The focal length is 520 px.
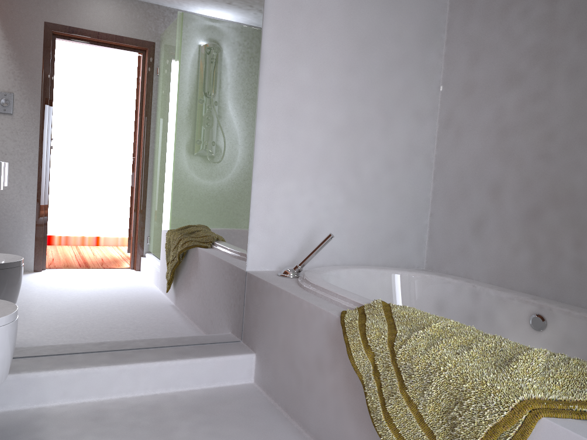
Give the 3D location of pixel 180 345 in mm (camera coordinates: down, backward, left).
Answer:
(545, -2249, 490)

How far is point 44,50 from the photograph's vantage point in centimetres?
190

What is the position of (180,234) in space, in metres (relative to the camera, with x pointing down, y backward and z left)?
(0.06, -2.19, 0.48)

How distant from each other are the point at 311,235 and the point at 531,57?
1259 mm

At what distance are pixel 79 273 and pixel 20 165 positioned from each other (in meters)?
0.46

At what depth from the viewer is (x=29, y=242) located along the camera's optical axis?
6.35 feet

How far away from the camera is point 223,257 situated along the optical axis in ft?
7.49

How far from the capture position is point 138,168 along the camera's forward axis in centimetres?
209

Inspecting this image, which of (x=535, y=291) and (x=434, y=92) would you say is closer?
(x=535, y=291)

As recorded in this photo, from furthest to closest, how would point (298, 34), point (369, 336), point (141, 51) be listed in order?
point (298, 34) > point (141, 51) > point (369, 336)

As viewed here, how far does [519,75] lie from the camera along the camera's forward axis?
2321 millimetres

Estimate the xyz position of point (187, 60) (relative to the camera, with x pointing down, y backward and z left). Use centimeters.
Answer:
(-66, -214, 44)

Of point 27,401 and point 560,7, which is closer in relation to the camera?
point 27,401

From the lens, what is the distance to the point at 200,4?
214 cm

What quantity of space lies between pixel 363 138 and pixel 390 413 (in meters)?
1.57

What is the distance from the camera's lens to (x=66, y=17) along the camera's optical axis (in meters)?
1.92

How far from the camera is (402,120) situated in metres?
2.67

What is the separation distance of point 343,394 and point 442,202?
4.71 feet

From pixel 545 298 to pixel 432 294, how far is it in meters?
0.48

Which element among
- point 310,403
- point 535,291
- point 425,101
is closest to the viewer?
point 310,403

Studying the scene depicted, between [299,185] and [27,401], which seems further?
[299,185]

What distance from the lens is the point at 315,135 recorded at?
8.06 ft

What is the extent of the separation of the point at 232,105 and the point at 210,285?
0.79m
